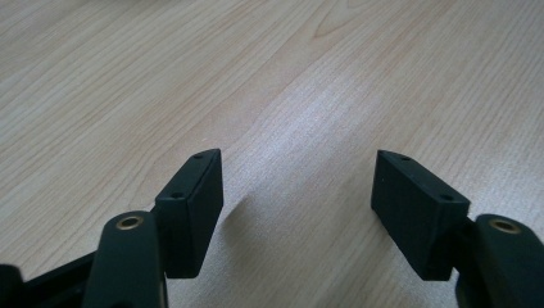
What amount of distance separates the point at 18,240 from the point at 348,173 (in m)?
0.140

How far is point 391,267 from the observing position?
9.7cm

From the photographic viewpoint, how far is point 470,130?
0.118 m

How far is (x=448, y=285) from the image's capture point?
9.0cm

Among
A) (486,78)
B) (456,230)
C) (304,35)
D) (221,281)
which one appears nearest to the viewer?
(456,230)

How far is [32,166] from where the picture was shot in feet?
0.435

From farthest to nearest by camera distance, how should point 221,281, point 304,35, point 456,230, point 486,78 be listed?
point 304,35
point 486,78
point 221,281
point 456,230

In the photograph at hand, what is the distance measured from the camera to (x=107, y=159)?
130mm

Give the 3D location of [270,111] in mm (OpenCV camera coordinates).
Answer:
(-1, -21, 134)

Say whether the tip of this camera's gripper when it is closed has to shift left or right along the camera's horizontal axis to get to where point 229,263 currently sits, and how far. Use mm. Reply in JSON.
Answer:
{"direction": "left", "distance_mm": 26}

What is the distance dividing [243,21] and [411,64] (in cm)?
9.9

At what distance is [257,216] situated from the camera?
0.362 ft

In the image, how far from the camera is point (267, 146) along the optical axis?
0.125 meters

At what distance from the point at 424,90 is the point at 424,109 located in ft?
0.037

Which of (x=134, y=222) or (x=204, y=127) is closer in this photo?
(x=134, y=222)

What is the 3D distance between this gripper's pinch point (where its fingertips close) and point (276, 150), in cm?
1.5

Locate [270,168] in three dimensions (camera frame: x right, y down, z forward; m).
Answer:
(-0.001, 0.006, 0.120)

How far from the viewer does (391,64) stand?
14.0cm

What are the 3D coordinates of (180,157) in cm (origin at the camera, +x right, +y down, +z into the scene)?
(-4.2, 0.1, 12.7)

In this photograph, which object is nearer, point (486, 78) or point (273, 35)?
point (486, 78)

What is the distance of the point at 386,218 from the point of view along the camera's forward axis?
0.089 m

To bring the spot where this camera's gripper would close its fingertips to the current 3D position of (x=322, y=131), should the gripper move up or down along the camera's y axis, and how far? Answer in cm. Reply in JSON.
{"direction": "up", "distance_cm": 1.8}

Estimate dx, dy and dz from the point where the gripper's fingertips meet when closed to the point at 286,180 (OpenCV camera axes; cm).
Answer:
(-0.4, 0.3, 0.3)

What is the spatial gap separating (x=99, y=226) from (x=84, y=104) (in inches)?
2.85

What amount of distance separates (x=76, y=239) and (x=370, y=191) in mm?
121

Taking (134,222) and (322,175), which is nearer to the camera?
(134,222)
